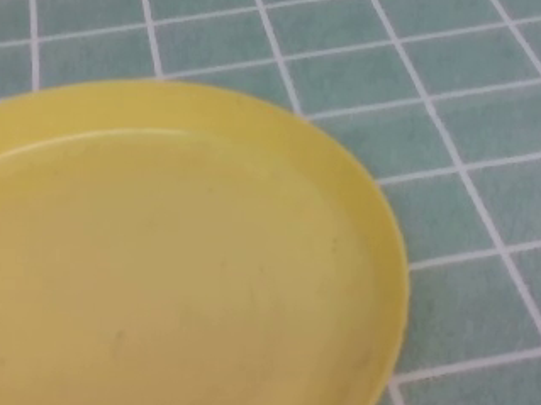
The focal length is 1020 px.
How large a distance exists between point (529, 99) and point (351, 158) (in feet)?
0.335

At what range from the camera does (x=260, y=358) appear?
0.322 m

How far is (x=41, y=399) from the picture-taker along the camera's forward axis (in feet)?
1.033

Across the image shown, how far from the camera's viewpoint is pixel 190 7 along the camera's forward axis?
0.473 m

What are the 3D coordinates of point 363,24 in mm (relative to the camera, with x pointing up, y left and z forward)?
(81, -42, 460)

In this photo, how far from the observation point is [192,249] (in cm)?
35.5

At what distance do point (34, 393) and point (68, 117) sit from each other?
11.9 cm

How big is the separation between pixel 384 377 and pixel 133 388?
0.251 feet

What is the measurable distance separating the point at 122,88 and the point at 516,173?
6.05 inches

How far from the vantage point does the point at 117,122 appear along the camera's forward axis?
0.396 m

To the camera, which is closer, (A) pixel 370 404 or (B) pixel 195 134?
(A) pixel 370 404

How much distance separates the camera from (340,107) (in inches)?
16.45

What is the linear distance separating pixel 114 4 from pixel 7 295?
183 millimetres

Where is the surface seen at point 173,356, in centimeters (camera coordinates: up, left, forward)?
(-4.8, 3.0, 32.4)

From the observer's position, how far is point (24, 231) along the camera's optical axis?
0.362 meters

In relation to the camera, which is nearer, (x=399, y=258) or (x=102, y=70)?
(x=399, y=258)

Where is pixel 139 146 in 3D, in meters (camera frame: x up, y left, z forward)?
(0.021, 0.050, 0.389)

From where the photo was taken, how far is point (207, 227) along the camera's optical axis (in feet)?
1.186

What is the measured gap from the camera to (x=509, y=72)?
0.433 metres

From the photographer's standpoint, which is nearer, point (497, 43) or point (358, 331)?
point (358, 331)
